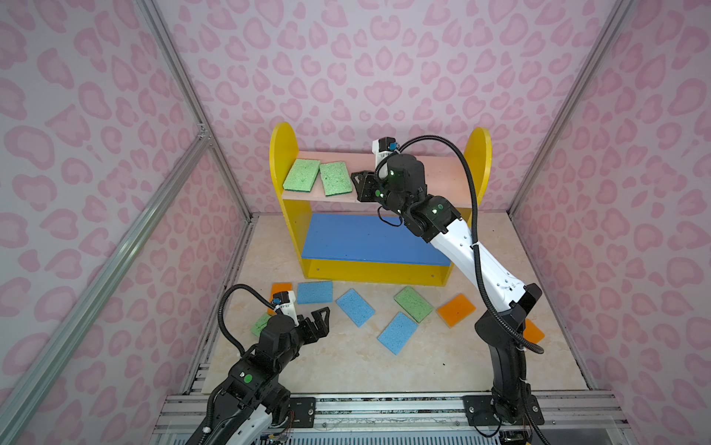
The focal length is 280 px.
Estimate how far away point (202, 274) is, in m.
0.95
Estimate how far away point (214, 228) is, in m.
1.03
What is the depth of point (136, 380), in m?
0.68
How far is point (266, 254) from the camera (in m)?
1.10
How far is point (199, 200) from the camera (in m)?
0.94
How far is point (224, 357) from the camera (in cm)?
85.1
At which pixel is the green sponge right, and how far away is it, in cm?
(407, 297), 94.8 cm
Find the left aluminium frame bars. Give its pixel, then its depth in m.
(80, 301), 0.537 m
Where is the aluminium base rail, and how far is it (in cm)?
(179, 412), 76.8 cm
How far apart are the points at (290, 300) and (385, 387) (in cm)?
37.6
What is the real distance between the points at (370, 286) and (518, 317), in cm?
58.5
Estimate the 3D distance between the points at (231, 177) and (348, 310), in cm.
69.0
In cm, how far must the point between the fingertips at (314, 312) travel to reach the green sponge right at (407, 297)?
33.2
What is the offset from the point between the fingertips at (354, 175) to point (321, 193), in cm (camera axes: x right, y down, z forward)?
-8.7, 4.5, 0.2
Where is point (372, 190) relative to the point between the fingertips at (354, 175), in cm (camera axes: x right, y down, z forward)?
4.3, 5.2, -8.8
